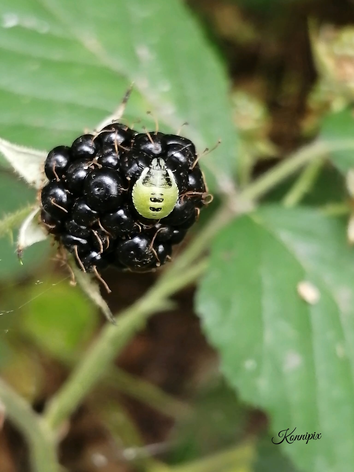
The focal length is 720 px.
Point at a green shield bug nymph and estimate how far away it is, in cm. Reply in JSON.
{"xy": [155, 191], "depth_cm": 8.2}
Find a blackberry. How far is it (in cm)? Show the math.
Position in the image: (121, 198)
Edge pixels: (40, 216), (203, 179)
Span in pixels = sqrt((203 - 40)^2 + (216 - 179)^2) = 167 px
Actual span ≈ 2.0 cm
Distance from the camera = focal length * actual span / span in pixels = 720 * 2.0 / 167 = 8.6 cm
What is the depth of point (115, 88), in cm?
11.8
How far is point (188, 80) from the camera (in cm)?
12.6
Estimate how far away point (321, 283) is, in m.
0.116
